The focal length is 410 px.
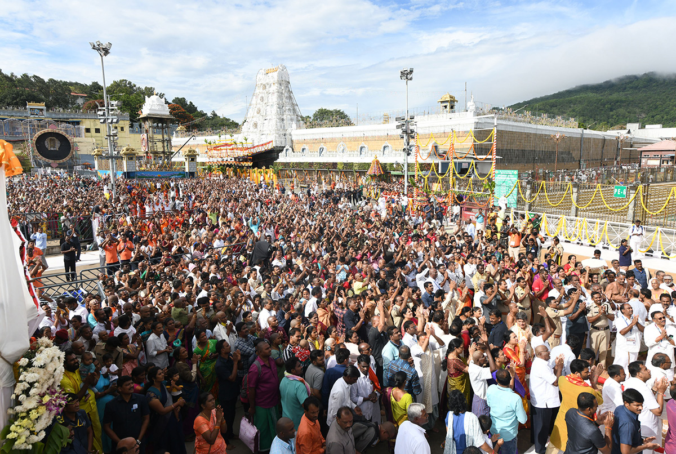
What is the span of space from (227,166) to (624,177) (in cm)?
3414

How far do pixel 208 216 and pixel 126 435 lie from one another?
12.7 m

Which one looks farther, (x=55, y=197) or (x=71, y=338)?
(x=55, y=197)

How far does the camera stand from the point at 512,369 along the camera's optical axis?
4.45 metres

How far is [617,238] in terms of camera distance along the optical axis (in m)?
13.7

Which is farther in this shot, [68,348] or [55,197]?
[55,197]

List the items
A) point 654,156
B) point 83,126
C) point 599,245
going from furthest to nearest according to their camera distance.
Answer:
1. point 83,126
2. point 654,156
3. point 599,245

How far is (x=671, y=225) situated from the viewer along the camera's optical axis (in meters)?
15.1

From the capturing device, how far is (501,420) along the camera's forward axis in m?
3.97

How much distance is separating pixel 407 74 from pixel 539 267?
1671 centimetres

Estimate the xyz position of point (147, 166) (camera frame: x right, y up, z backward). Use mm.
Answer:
(-17609, 5609, -37562)

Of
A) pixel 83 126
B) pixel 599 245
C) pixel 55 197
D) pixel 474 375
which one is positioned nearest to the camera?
pixel 474 375

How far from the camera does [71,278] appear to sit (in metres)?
10.2

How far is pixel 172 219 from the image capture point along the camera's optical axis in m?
14.5

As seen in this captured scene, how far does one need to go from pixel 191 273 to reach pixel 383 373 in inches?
203

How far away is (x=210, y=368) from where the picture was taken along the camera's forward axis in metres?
4.89

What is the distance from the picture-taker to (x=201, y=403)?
382 cm

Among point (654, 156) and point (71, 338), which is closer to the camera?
point (71, 338)

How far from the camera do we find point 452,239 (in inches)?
440

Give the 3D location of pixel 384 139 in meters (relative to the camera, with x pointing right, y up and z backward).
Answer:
(4.47, 8.42, -38.97)

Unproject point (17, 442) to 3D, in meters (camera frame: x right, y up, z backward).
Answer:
(-2.32, -1.56, -2.94)

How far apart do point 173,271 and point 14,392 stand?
18.3 feet

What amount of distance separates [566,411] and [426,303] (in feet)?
9.91
